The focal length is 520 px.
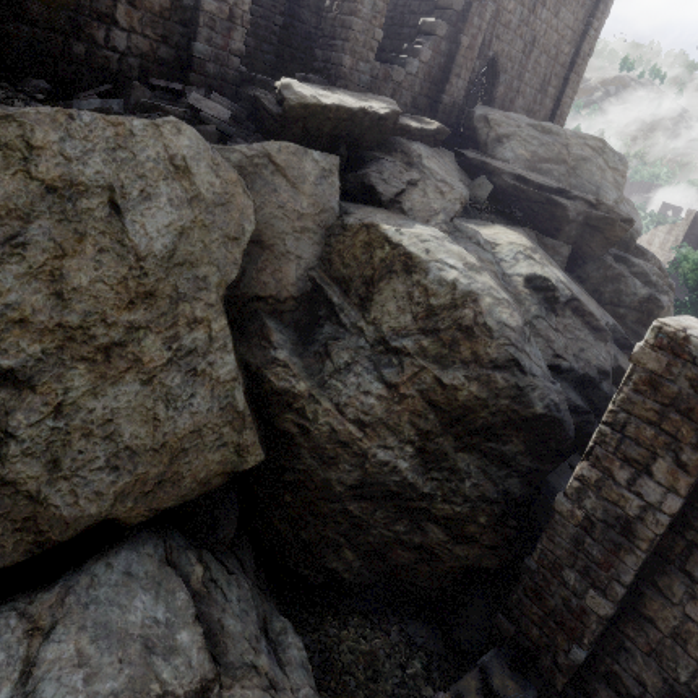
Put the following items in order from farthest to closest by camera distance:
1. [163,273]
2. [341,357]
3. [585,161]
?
[585,161]
[341,357]
[163,273]

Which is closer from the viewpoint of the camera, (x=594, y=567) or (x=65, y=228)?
(x=65, y=228)

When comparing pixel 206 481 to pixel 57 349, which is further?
pixel 206 481

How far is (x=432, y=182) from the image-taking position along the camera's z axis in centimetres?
1250

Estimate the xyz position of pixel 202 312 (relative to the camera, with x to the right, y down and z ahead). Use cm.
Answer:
(-235, -61, 817)

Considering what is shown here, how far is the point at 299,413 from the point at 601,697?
6439 millimetres

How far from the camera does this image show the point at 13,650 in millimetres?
6320

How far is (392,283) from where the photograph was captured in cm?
970

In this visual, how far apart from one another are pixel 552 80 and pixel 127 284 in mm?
23737

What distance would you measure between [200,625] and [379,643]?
4.14 m

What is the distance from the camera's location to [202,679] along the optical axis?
679 centimetres

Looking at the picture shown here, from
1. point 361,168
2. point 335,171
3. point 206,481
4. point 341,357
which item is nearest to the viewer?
point 206,481

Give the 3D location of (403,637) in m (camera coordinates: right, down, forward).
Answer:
(1.02, 5.50, 10.38)

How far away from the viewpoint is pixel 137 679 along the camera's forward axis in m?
6.39

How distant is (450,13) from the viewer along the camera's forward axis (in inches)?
678

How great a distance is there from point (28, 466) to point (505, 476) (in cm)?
770

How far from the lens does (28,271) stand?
680 centimetres

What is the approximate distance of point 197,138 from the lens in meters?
8.18

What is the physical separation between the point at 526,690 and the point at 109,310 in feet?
28.4

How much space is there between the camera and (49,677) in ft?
20.1

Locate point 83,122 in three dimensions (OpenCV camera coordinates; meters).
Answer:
(-3.84, -3.29, 7.21)

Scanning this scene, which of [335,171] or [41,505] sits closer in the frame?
[41,505]

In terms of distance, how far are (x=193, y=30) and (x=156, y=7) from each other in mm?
908
